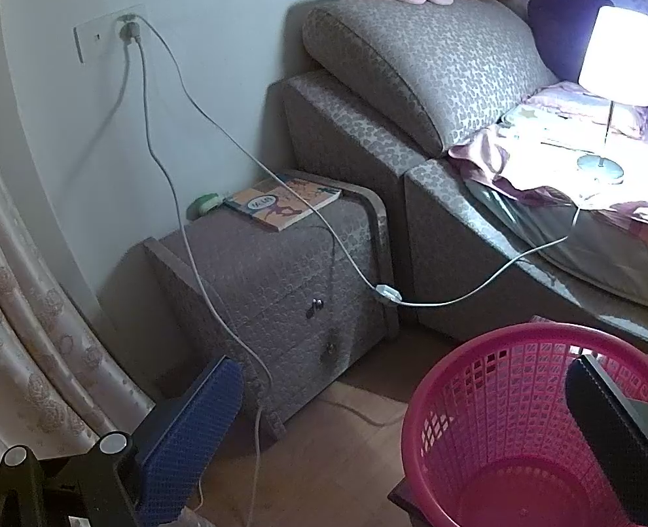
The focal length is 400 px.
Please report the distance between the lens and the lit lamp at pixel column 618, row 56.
0.531 m.
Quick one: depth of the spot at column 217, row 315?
0.663 m.
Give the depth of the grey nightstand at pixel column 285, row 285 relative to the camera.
0.781 m.
